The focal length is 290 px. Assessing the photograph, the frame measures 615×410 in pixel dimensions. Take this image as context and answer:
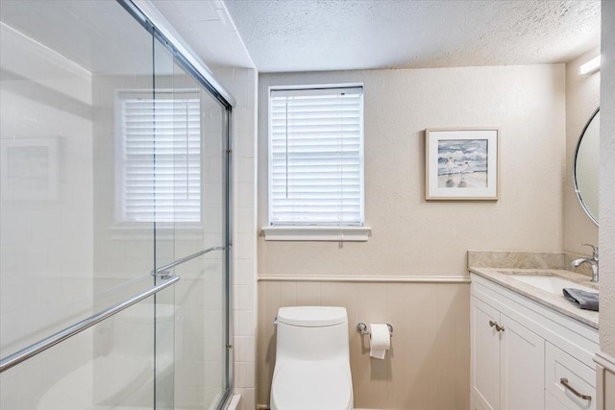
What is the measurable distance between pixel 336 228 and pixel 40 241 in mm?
1409

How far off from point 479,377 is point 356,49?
2039mm

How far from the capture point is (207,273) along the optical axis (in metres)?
1.58

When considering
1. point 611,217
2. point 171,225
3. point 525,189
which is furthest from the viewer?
point 525,189

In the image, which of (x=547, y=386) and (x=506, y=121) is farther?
(x=506, y=121)

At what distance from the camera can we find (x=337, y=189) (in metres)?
1.91

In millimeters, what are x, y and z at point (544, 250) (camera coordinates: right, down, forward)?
(1468, 280, 1775)

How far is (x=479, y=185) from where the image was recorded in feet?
5.91

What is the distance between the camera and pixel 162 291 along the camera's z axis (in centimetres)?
121

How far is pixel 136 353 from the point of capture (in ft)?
3.87

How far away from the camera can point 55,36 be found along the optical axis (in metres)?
1.05

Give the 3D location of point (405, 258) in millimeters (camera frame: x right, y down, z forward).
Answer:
(632, 349, 1857)

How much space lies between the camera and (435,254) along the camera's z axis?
1841 millimetres

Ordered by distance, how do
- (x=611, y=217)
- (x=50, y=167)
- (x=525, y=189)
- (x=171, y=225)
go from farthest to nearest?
(x=525, y=189)
(x=171, y=225)
(x=50, y=167)
(x=611, y=217)

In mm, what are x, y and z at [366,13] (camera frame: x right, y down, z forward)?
(273, -885, 1325)

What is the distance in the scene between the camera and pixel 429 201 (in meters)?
1.84

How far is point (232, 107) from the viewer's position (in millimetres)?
1783

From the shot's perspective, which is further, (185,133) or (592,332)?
(185,133)

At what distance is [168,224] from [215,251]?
0.45 m

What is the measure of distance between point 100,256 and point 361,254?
54.9 inches

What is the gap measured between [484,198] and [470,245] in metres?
0.31

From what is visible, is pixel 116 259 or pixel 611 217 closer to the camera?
pixel 611 217

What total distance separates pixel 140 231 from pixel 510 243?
206 cm
